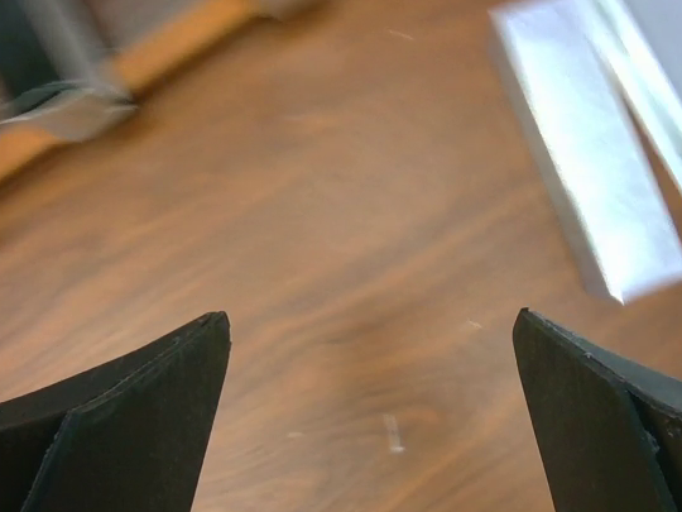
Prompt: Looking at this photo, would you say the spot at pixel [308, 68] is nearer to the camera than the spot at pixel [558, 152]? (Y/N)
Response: N

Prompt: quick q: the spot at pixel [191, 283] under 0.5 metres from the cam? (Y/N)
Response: Y

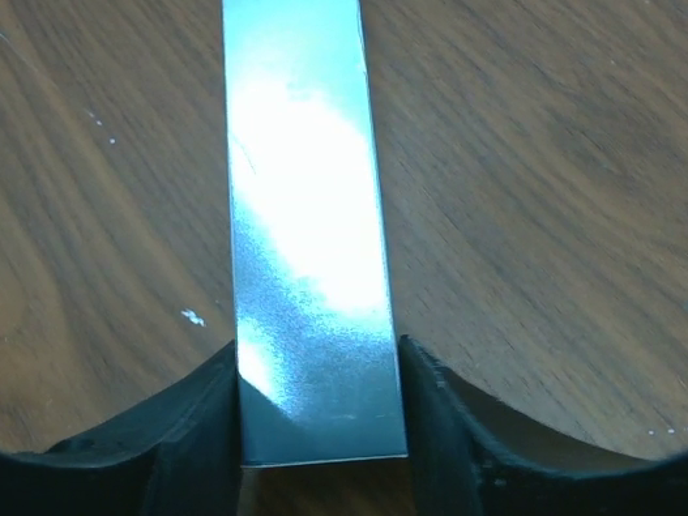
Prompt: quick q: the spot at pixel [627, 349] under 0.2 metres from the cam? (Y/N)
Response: Y

